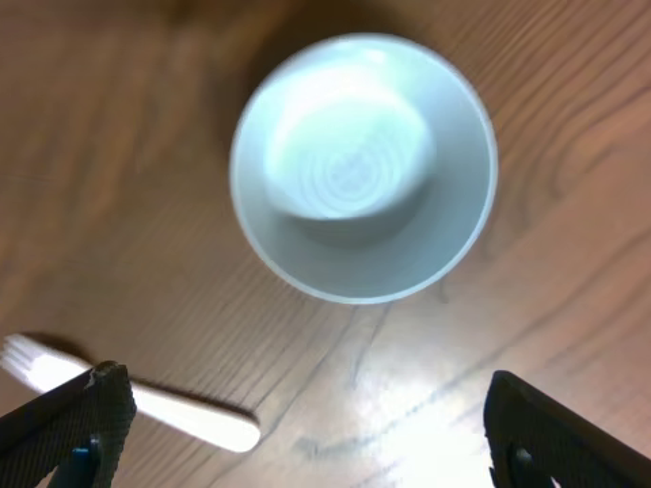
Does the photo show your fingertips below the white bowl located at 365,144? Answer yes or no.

Yes.

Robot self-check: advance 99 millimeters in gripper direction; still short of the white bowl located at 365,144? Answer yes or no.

Yes.

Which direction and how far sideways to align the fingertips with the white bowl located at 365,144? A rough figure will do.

Right 0.03 meters.

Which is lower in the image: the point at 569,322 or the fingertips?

The fingertips.

